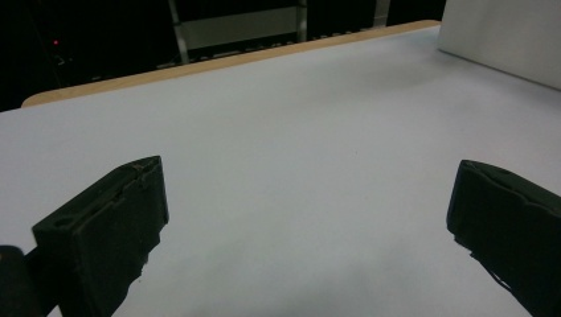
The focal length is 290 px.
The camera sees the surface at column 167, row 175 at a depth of 236 mm.
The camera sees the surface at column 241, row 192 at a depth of 218 mm.
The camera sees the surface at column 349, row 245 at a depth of 180 mm.
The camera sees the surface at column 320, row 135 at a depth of 275 mm.
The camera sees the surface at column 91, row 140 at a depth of 278 mm.
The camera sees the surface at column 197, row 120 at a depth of 300 mm.
